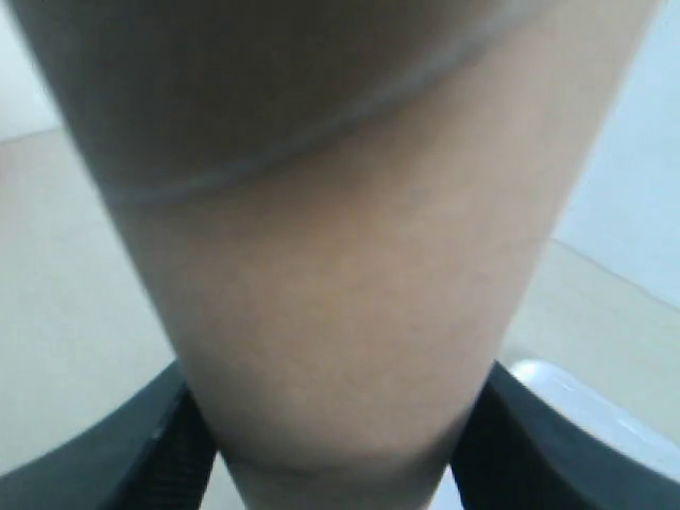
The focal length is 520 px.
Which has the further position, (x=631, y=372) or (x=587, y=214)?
(x=587, y=214)

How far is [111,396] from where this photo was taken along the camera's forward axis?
0.468 m

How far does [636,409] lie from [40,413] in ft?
1.701

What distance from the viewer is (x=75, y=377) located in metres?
0.484

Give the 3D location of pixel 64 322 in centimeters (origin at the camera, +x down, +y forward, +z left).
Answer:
(9.1, 53.9, 28.0)

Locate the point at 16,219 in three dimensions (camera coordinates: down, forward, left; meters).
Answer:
(-0.018, 0.684, 0.416)

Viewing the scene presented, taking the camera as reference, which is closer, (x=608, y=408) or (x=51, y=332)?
(x=608, y=408)

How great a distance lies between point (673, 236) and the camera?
53.9cm

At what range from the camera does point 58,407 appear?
0.458m

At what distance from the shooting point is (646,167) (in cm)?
53.1

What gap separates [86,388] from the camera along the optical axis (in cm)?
47.5

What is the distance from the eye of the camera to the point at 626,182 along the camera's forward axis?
0.554 meters

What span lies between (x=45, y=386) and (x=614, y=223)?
598 millimetres

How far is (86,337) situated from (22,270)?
0.149m

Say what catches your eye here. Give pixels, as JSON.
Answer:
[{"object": "tube", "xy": [340, 299]}]

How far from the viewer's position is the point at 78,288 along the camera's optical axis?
22.84 inches

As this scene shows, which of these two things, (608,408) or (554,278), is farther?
(554,278)

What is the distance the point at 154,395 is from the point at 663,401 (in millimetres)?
519
